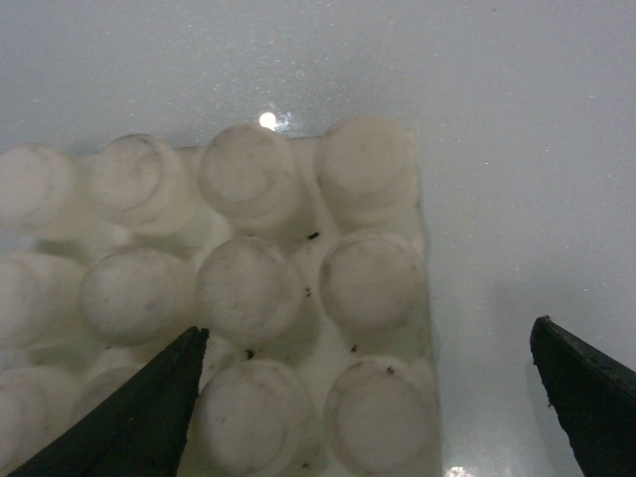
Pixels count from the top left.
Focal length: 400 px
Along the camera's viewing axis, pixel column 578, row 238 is 12 cm out.
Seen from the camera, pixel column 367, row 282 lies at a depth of 9 cm.
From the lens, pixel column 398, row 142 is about 10 cm away.
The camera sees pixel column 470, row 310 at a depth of 12 cm.
